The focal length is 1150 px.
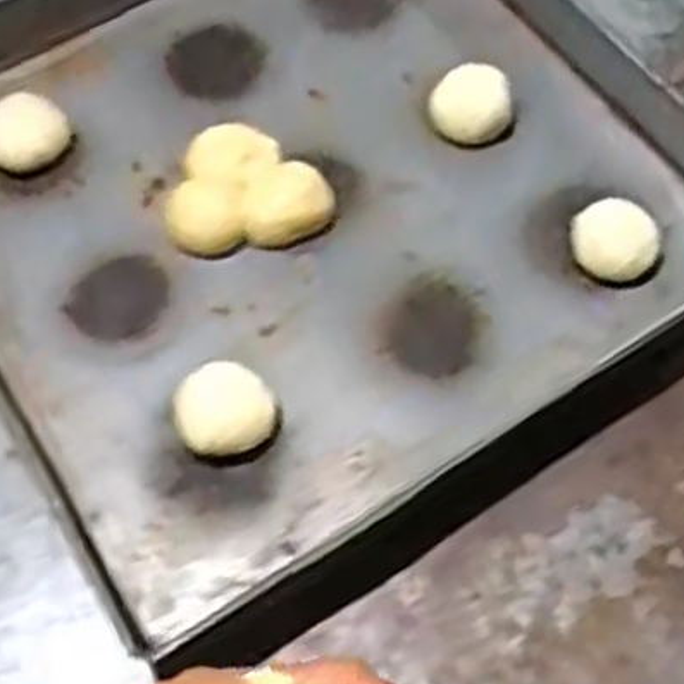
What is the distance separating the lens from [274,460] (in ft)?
2.223

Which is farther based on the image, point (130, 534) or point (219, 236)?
point (219, 236)

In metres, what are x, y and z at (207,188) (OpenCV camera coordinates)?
(-0.088, -0.100, 0.746)

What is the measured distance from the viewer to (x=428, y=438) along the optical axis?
26.64 inches

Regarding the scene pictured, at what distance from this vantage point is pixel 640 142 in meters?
0.781

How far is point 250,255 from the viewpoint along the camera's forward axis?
0.741 m

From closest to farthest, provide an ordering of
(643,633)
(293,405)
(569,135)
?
(643,633) → (293,405) → (569,135)

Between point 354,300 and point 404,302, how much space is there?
0.032m

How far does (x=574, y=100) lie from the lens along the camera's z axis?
80.2 centimetres

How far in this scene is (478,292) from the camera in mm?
724

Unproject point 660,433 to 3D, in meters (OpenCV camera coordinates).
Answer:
(0.186, 0.053, 0.679)

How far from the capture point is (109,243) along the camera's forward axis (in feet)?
2.453

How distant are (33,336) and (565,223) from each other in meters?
0.348

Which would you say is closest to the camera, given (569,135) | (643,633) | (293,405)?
(643,633)

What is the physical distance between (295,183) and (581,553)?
0.291 m

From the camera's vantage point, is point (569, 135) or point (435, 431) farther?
point (569, 135)

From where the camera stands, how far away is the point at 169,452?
67.7cm

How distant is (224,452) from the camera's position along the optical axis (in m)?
0.674

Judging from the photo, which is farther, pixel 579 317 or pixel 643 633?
pixel 579 317

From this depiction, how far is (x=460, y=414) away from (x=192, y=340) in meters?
0.172

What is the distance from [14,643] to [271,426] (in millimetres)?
182

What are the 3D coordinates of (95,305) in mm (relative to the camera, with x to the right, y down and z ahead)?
(-157, -23, 732)

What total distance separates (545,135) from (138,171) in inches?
10.97
